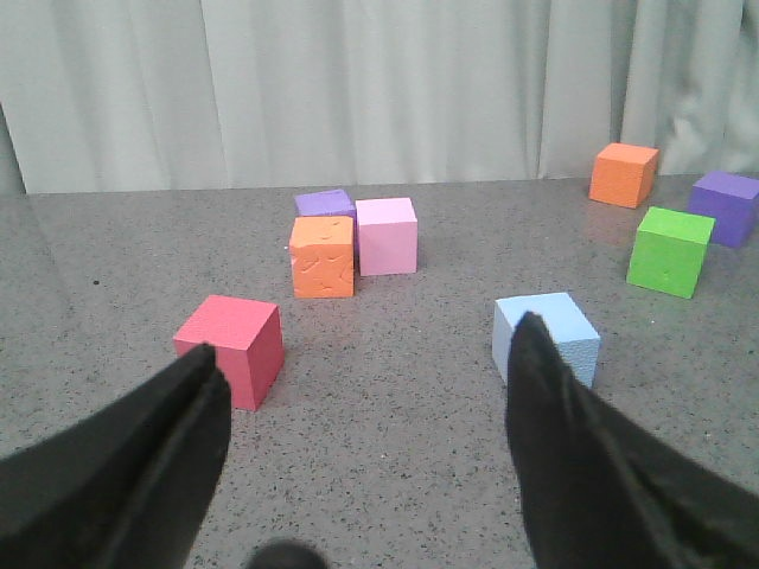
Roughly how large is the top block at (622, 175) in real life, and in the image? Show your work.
Physical size: about 7.9 cm
Endpoints: (617, 204), (629, 145)
Apparent size = sqrt((629 - 617)^2 + (204 - 145)^2) = 60 px
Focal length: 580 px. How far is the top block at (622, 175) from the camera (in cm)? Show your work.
Distance from the camera = focal length * physical size / apparent size = 580 * 7.9 / 60 = 76.4 cm
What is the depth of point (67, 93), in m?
0.780
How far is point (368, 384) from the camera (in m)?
0.472
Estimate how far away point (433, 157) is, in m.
0.817
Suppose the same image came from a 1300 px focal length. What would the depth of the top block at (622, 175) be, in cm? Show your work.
Distance from the camera = focal length * physical size / apparent size = 1300 * 7.9 / 60 = 171.2 cm
